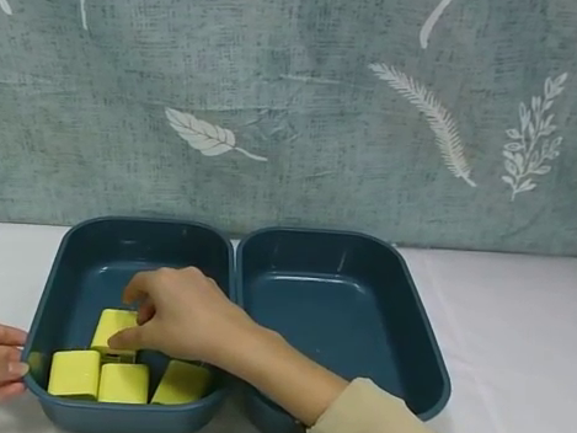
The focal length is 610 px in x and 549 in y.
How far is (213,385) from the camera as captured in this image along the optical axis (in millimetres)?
470

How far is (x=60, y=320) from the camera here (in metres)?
0.528

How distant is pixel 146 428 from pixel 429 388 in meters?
0.223

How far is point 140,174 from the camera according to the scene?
62.6cm

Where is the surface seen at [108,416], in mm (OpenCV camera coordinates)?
(-135, 168, 440)

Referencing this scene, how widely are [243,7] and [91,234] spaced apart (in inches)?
10.52

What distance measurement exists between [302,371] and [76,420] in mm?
183

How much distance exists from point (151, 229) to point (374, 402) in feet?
1.057

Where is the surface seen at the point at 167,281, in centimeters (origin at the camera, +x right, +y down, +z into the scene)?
(-9.1, 5.5, 45.0)

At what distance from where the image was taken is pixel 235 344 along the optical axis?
1.314ft

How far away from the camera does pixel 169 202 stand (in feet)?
2.120

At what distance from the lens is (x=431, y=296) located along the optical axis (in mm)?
676

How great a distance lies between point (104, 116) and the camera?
574 mm

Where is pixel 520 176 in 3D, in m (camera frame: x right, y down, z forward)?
(0.233, -0.044, 0.651)

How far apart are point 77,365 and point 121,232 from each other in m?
0.160

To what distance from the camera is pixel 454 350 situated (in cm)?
60.7

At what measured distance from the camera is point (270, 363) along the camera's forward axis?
1.288ft

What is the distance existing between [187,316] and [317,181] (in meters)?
0.259
